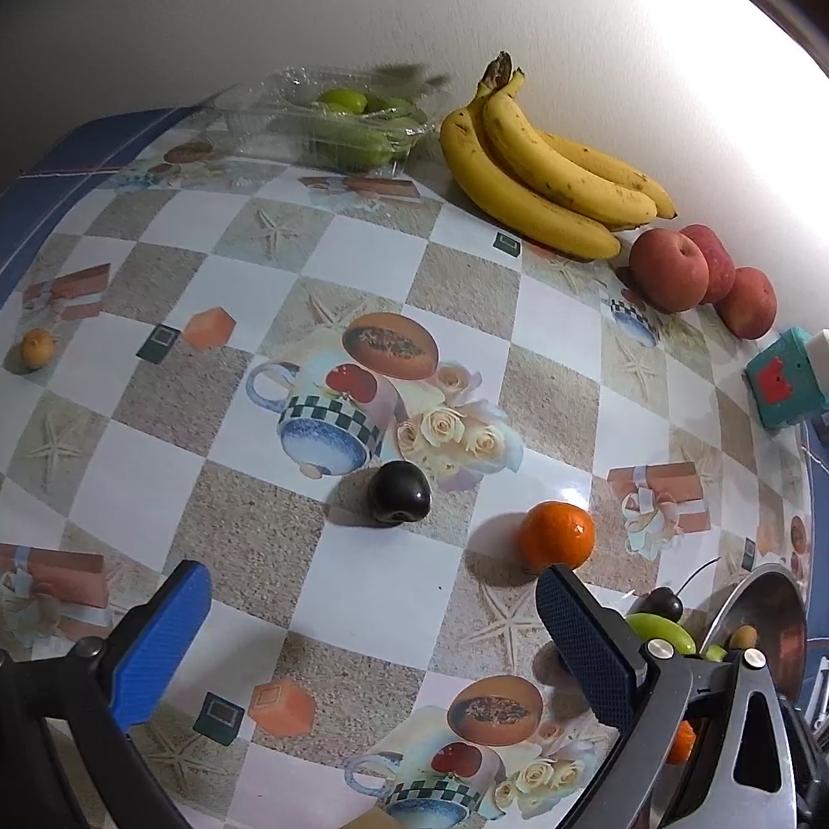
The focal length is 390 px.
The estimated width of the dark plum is 1 inch.
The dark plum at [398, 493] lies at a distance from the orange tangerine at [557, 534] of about 3 inches.
